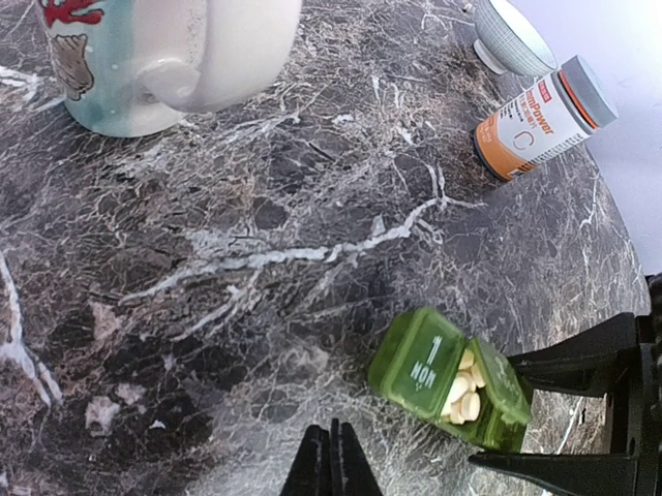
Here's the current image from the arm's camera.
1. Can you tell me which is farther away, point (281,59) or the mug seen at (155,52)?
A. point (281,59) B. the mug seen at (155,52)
B. the mug seen at (155,52)
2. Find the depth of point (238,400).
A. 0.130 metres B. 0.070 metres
A. 0.130 metres
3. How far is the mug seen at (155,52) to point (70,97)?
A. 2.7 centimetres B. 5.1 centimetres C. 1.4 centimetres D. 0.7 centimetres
B. 5.1 centimetres
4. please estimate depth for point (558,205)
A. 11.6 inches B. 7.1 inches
A. 11.6 inches
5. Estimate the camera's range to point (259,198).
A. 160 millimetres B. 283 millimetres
A. 160 millimetres
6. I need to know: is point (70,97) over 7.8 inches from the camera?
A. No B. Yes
A. No
